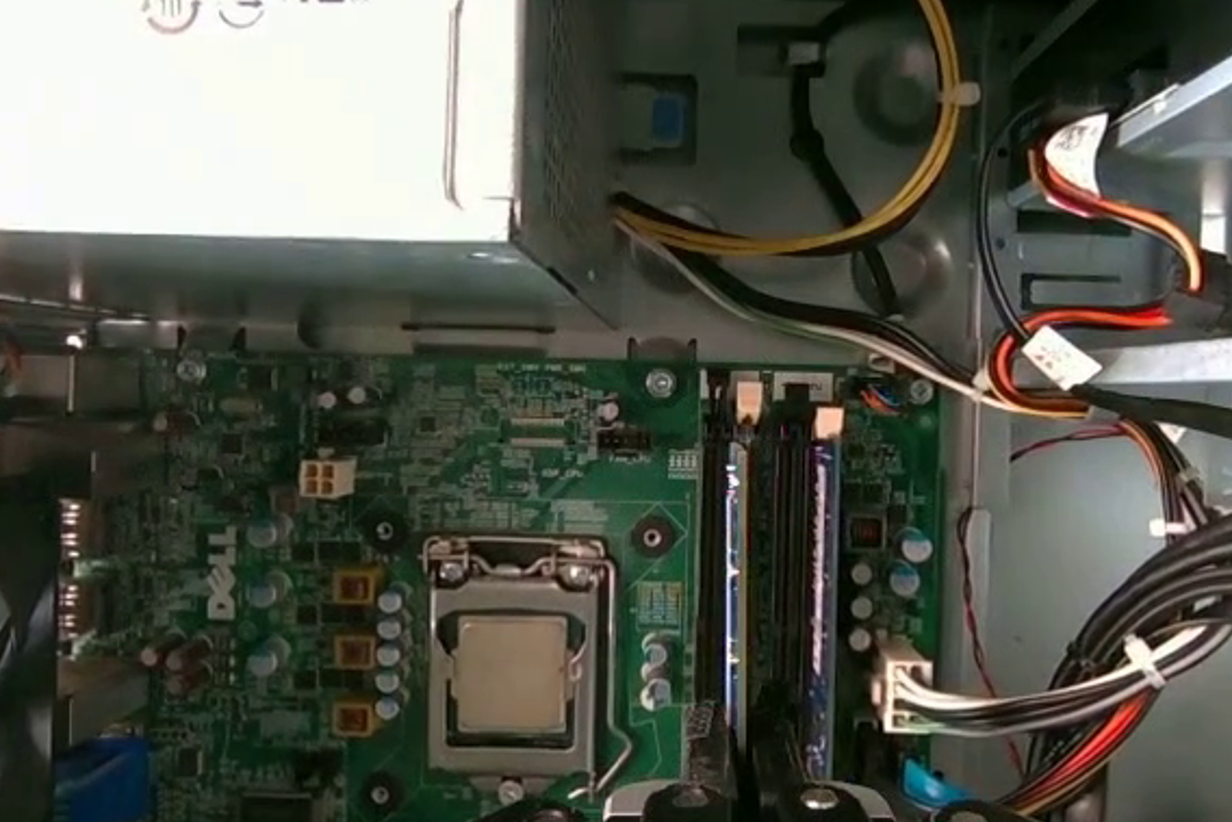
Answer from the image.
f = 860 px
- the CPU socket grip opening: 5.0 cm.
